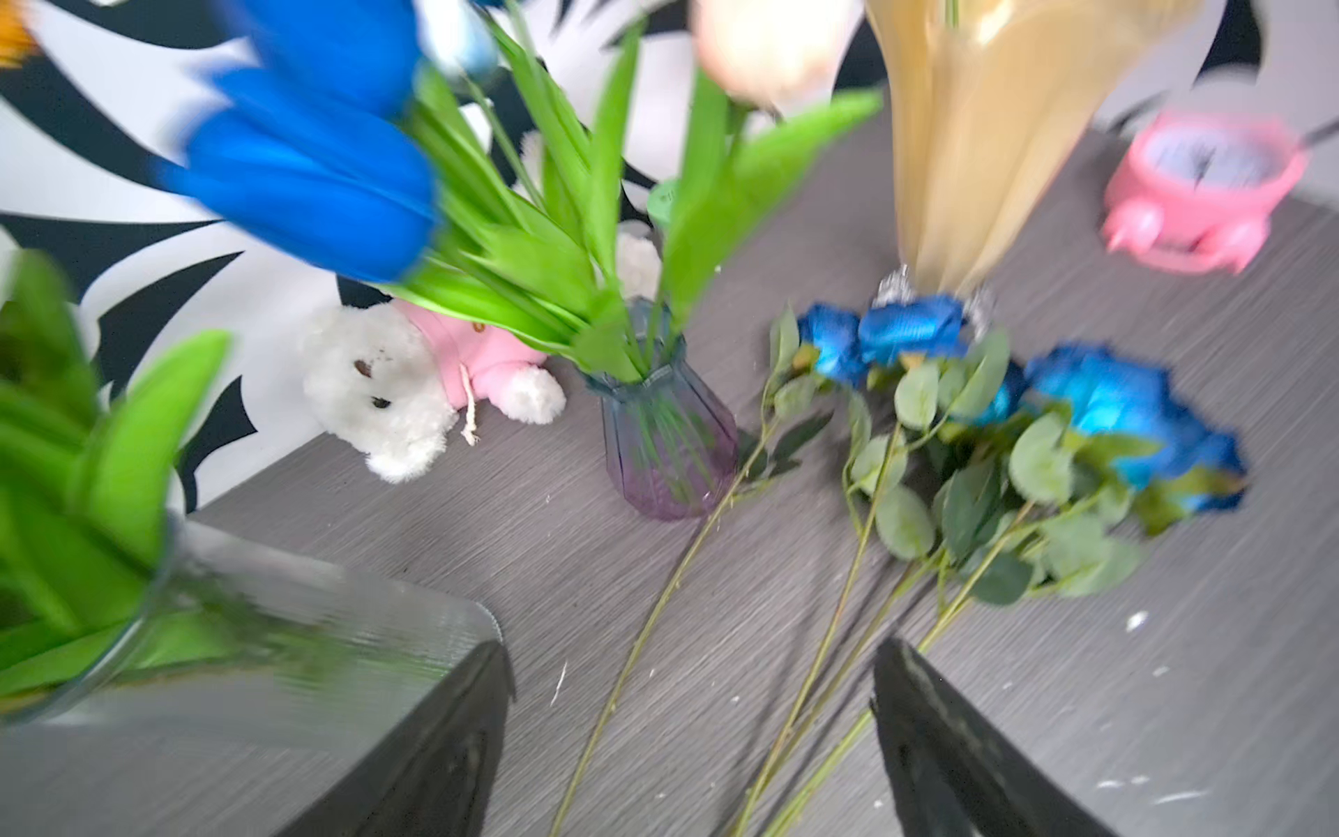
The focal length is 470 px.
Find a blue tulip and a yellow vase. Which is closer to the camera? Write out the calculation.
Blue tulip: pixel (300, 167), depth ≈ 9.2 cm
Yellow vase: pixel (1001, 79), depth ≈ 20.8 cm
Depths: 9.2 < 20.8
Closer: blue tulip
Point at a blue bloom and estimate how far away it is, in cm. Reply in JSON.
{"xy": [918, 326], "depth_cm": 29.6}
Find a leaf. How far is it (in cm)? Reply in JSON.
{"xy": [918, 390], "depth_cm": 29.2}
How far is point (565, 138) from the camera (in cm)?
21.0
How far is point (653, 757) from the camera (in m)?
0.27
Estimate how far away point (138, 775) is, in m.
0.33
